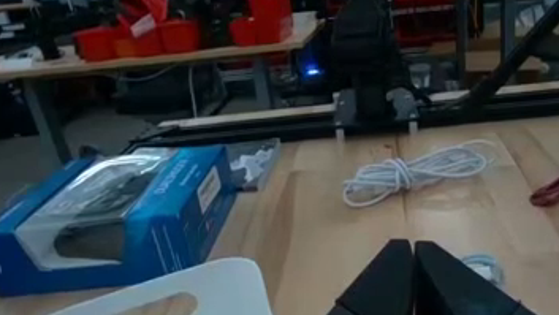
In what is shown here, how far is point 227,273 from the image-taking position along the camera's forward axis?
326mm

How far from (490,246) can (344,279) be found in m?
0.133

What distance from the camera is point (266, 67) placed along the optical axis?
2604 millimetres

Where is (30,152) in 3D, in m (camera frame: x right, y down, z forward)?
(-1.757, -0.027, 4.056)

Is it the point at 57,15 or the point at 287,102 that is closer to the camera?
the point at 57,15

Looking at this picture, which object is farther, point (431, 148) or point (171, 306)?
point (431, 148)

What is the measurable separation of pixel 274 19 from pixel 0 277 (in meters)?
1.842

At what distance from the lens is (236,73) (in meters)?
3.647

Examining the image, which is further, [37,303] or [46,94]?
[46,94]

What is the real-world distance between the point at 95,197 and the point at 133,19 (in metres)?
1.971

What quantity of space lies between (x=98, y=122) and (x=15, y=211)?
368.3cm

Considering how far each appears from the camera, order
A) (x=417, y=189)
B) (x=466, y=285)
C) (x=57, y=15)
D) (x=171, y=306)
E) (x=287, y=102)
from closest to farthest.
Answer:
(x=466, y=285), (x=171, y=306), (x=417, y=189), (x=57, y=15), (x=287, y=102)

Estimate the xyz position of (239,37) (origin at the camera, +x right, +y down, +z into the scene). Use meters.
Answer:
(-0.155, -0.503, 2.236)

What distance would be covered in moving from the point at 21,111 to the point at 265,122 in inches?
149.02

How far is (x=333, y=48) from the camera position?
720 mm

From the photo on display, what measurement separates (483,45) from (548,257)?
3281mm

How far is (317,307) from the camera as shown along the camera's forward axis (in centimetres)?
39.6

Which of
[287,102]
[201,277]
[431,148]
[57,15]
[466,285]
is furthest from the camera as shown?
[287,102]

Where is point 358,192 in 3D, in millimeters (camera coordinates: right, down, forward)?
(90, 39, 573)

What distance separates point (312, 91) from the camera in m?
3.415

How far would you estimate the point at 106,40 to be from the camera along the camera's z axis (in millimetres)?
2399

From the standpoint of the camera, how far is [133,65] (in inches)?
91.50

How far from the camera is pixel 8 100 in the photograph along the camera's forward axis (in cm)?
411.8
